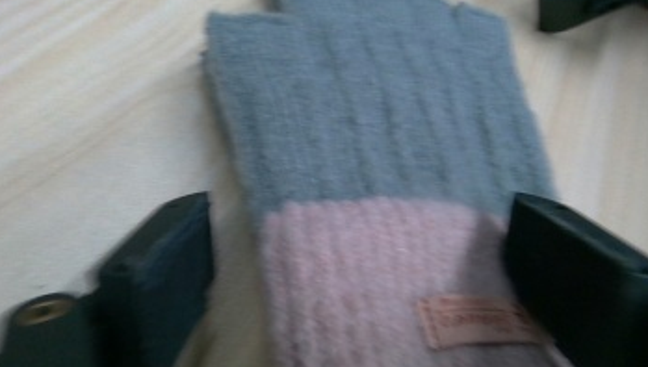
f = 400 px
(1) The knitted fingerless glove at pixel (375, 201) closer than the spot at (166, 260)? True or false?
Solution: false
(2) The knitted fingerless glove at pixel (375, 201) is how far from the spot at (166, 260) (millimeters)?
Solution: Around 49mm, point to point.
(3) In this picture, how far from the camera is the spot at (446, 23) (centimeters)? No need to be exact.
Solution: I'd say 15cm.
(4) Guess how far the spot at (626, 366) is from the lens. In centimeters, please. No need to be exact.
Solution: Maybe 7cm.
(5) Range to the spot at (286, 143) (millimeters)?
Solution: It's roughly 95mm from the lens.
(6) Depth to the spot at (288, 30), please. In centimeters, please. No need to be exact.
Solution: The spot at (288, 30) sits about 11cm away.
